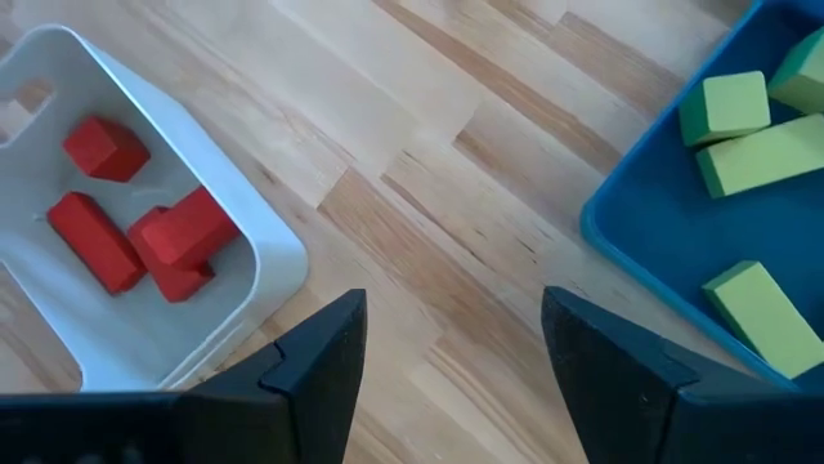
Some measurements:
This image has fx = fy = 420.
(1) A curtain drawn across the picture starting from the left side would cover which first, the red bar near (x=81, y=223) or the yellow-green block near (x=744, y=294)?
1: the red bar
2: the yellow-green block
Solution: 1
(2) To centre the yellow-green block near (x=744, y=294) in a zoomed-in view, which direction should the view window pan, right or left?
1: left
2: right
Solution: 2
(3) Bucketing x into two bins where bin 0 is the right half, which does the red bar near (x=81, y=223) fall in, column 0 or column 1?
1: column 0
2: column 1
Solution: 2
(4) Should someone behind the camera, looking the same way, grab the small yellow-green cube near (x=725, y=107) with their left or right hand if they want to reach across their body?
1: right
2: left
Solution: 2
